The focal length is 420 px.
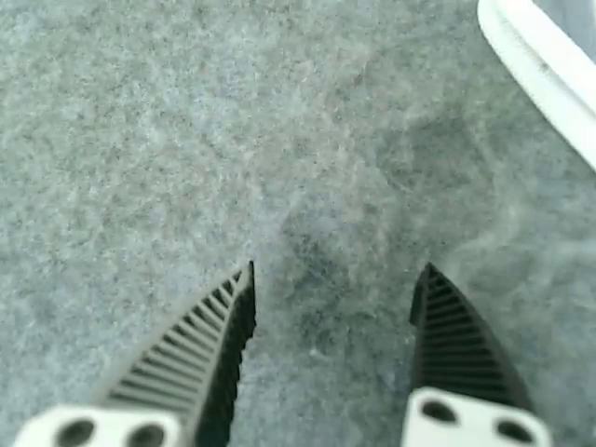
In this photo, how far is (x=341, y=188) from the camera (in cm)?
15.8

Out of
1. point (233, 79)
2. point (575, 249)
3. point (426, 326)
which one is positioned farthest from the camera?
point (233, 79)

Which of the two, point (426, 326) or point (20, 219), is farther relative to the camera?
point (20, 219)

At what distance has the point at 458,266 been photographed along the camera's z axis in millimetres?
147

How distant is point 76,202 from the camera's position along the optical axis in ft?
0.560

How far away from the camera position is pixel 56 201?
17.2 cm

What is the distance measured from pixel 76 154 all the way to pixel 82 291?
2.24 inches

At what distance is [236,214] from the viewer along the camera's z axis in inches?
6.34

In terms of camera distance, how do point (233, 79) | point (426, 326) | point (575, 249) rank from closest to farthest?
point (426, 326) < point (575, 249) < point (233, 79)

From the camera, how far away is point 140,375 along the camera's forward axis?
89mm

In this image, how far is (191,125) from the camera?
170 mm

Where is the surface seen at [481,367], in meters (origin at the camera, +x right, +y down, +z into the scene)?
(0.039, 0.030, 0.089)

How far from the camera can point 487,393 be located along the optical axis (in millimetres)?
82

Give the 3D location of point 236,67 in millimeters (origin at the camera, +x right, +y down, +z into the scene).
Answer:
(-25, -65, 172)

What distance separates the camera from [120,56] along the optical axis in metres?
0.181

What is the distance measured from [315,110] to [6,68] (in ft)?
0.463

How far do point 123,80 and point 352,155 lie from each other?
102 mm

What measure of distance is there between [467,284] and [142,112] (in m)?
0.143

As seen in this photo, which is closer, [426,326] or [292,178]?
[426,326]

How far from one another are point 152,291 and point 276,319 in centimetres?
4.9

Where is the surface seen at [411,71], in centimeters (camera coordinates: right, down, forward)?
(4.4, -6.0, 16.2)

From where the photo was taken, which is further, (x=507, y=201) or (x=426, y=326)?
(x=507, y=201)

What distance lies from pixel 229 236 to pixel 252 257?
12 millimetres
